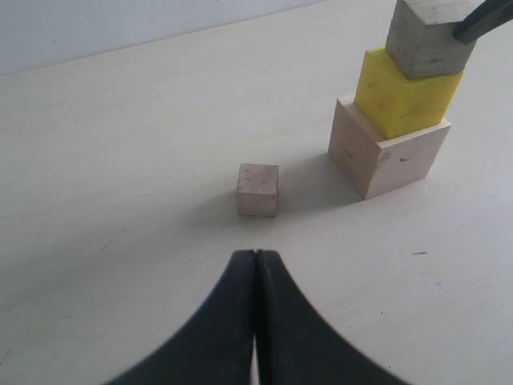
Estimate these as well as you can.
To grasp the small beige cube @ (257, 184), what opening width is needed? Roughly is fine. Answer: I'd put it at 4 cm.
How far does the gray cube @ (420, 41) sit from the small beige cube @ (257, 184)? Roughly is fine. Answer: About 19 cm, straight-line.
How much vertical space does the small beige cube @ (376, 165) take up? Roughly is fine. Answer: Its top is 8 cm up.
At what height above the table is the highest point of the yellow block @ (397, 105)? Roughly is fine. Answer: It reaches 14 cm.
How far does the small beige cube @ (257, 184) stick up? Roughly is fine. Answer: I'd say 4 cm.
